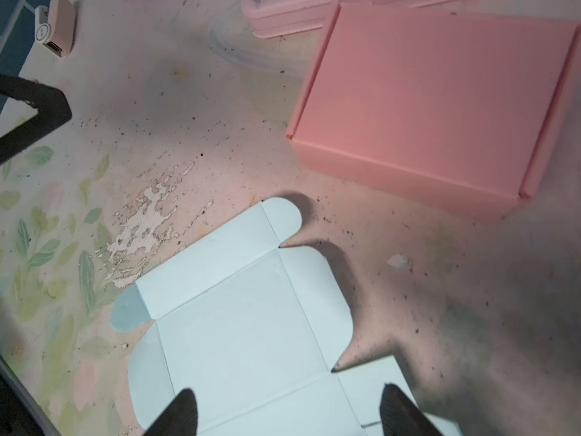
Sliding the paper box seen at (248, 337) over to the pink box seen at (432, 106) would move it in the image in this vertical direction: up.
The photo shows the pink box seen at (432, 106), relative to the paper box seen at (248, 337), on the right.
